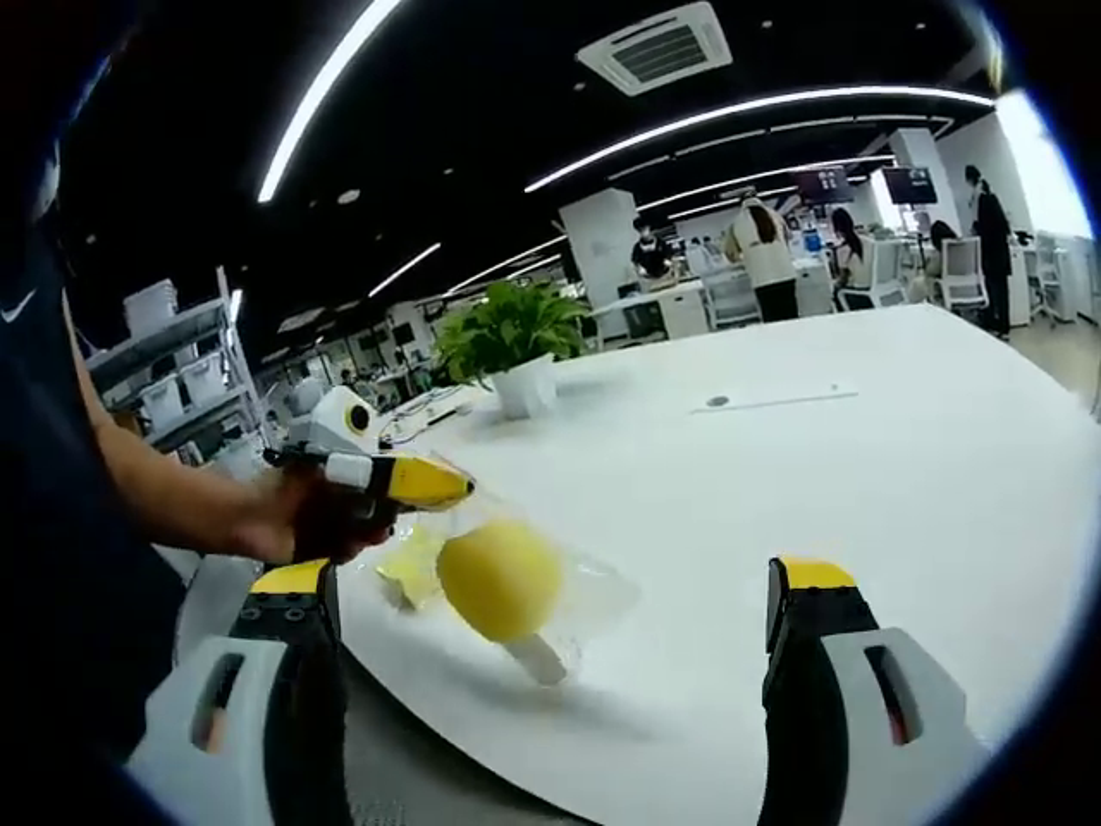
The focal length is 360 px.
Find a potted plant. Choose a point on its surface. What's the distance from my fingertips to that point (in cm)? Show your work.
Where the fingertips would meet: pixel (583, 555), depth ≈ 12.8 cm
Potted plant: pixel (506, 339), depth ≈ 75.4 cm
Ahead = object depth - fingertip depth = 75.4 - 12.8 = 62.6 cm
Right of the fingertips ≈ -10.9 cm
Down from the fingertips ≈ -19.7 cm
Distance = sqrt(ahead^2 + right^2 + down^2) = sqrt(62.6^2 + (-10.9)^2 + (-19.7)^2) = 66.5 cm
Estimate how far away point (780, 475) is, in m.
0.34
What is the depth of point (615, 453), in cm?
55.1
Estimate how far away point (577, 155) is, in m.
3.55
